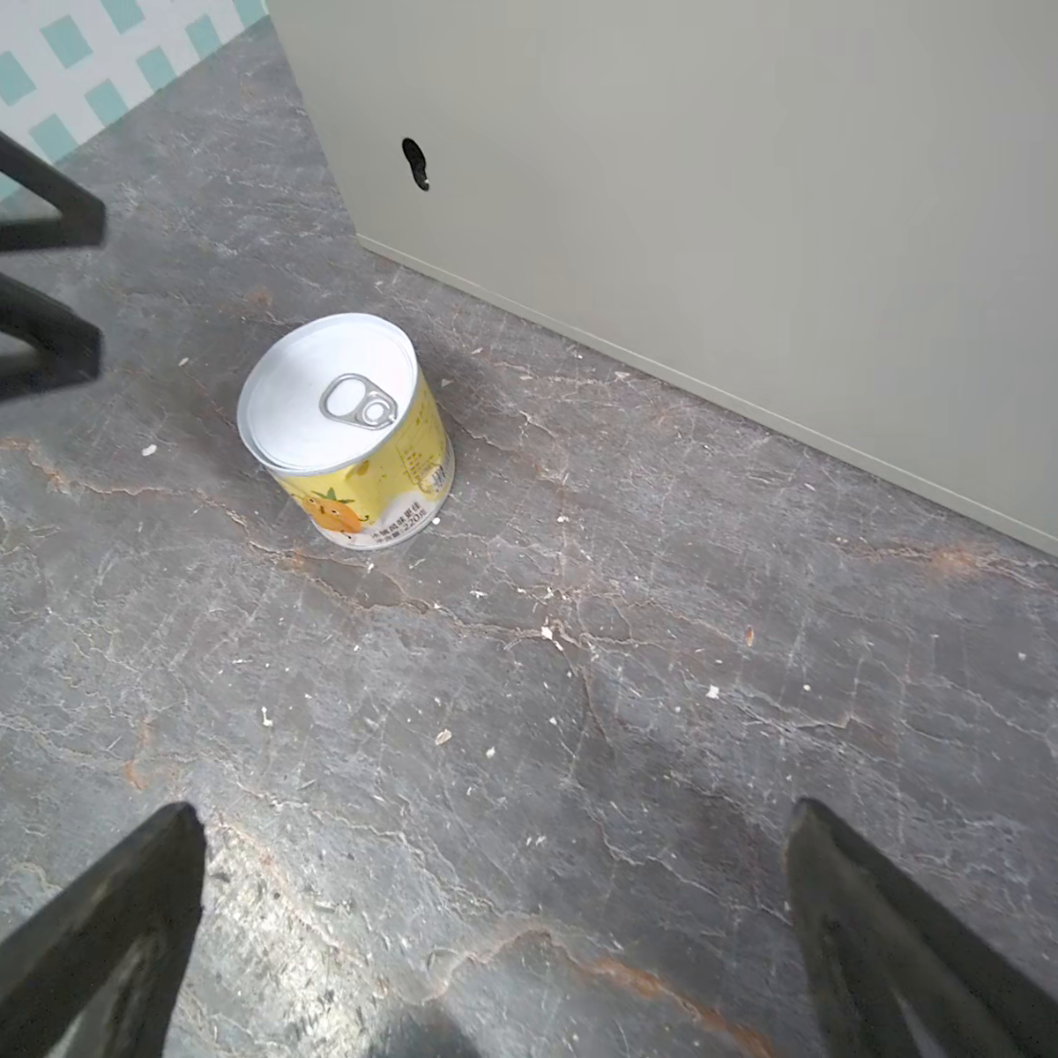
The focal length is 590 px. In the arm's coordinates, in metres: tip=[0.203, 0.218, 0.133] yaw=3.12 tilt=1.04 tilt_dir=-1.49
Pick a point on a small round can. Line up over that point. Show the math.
Small round can: pixel (339, 424)
Where the gripper would land: (552, 873)
Gap right in the image: about -0.067 m
Gap up in the image: about 0.139 m
Image right, in the arm's axes = (cos(yaw), sin(yaw)) = (cos(3.12), sin(3.12)) = (-1.000, 0.022)
Image up, in the arm's axes = (-sin(yaw), cos(yaw)) = (-0.022, -1.000)
Move = gap right * image right + gap up * image up = -0.067 * (-1.000, 0.022) + 0.139 * (-0.022, -1.000) = (0.064, -0.140) m
New position = tip + move = (0.203, 0.218) + (0.064, -0.140) = (0.267, 0.078) m
Length of the move = sqrt(0.064^2 + (-0.140)^2) = 0.154 m
Lined up before the move (within 0.02 m)? 0.154 >= 0.02, so no
